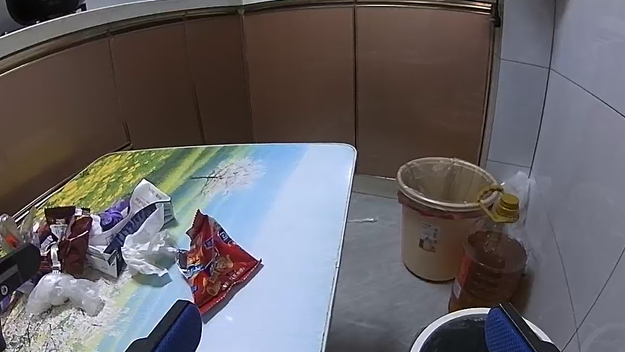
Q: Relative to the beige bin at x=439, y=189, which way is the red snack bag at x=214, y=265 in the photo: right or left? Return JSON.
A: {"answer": "left"}
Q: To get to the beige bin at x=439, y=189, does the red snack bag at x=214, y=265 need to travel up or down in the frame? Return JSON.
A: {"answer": "up"}
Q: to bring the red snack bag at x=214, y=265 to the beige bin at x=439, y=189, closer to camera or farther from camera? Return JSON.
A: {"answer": "farther"}
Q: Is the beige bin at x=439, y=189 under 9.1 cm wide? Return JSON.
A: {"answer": false}
